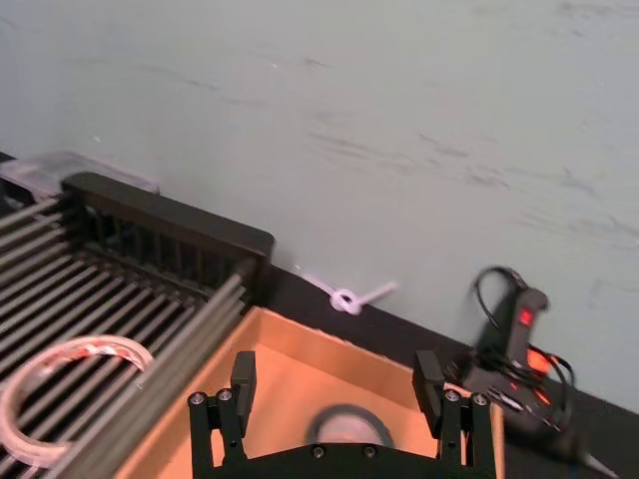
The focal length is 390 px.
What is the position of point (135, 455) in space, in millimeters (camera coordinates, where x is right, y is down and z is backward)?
(-104, 117, -216)

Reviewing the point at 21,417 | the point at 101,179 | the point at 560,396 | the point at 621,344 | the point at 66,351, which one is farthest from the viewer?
the point at 101,179

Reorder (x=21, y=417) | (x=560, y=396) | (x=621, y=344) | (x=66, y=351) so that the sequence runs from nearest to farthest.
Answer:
(x=21, y=417)
(x=66, y=351)
(x=621, y=344)
(x=560, y=396)

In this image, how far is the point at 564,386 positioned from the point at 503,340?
0.051 metres

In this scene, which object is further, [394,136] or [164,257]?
[164,257]

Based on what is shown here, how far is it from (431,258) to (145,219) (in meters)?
0.256

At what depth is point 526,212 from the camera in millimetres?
299

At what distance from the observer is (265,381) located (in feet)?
1.025

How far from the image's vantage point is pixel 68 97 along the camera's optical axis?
47.4 centimetres

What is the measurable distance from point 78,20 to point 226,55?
7.66 inches

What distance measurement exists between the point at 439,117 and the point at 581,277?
0.547 feet

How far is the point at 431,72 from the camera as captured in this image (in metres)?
0.284

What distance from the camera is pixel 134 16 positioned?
0.379 metres

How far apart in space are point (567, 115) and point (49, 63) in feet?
1.781

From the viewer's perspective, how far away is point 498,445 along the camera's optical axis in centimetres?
25.2

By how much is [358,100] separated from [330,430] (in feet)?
0.820

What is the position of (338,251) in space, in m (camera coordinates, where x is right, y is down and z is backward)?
(0.017, 0.007, -0.396)

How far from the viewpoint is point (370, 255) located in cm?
38.1

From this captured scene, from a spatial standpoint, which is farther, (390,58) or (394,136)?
(394,136)

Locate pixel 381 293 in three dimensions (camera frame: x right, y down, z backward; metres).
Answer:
(0.059, 0.048, -0.388)

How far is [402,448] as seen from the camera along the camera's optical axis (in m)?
0.282

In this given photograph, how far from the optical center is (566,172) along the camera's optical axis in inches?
10.80

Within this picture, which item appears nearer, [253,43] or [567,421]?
[567,421]
